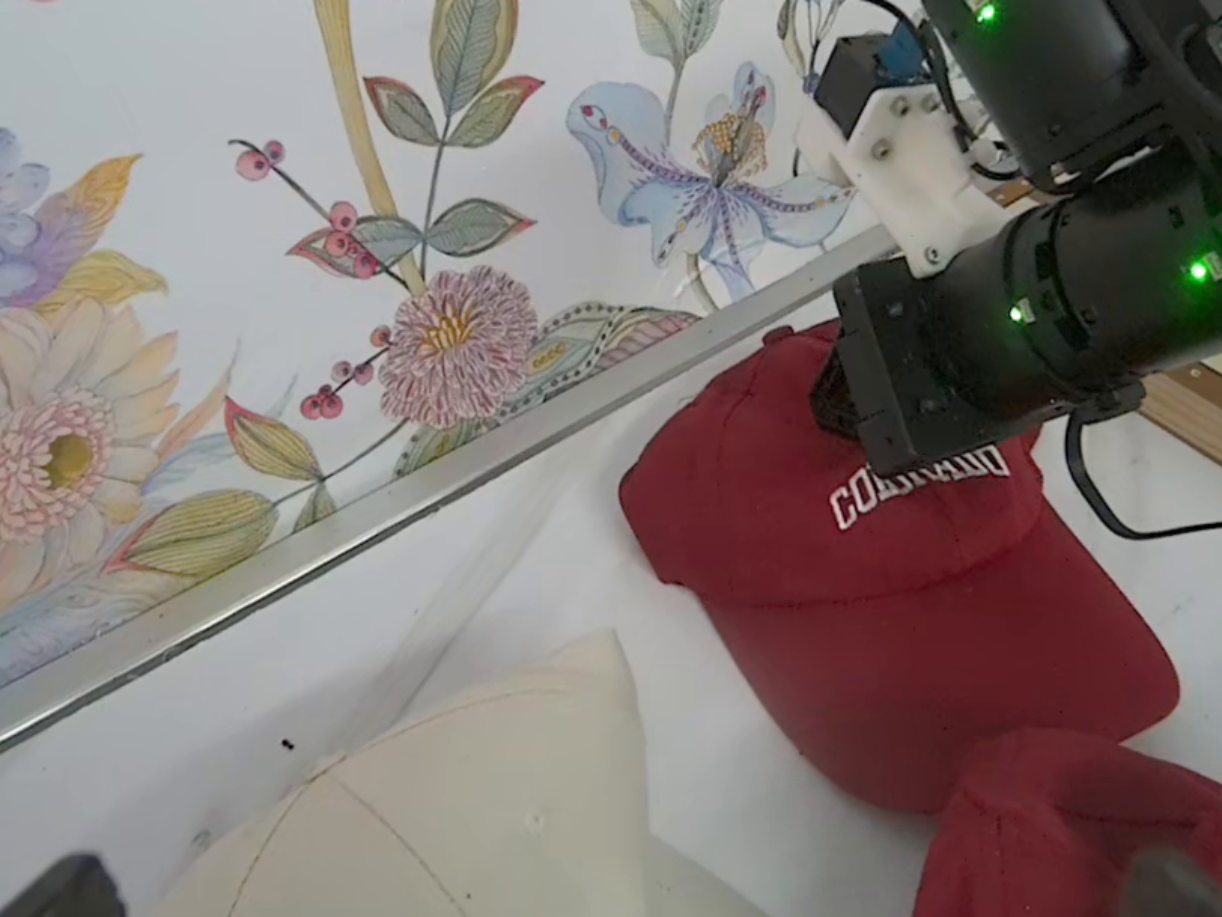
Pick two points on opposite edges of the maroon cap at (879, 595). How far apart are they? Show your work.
Real size ≈ 14.7 cm
Opposite edges: (757, 693), (1037, 470)
Size in pixels = √((1037 − 757)² + (693 − 470)²) = 358 px
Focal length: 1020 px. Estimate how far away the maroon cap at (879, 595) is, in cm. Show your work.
Distance = focal length × real size ÷ size in pixels = 1020 × 14.7 ÷ 358 = 41.9 cm
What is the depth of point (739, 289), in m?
0.613
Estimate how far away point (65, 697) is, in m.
0.418
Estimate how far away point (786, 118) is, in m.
0.590
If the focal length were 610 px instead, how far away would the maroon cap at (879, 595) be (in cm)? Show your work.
Distance = focal length × real size ÷ size in pixels = 610 × 14.7 ÷ 358 = 25.0 cm
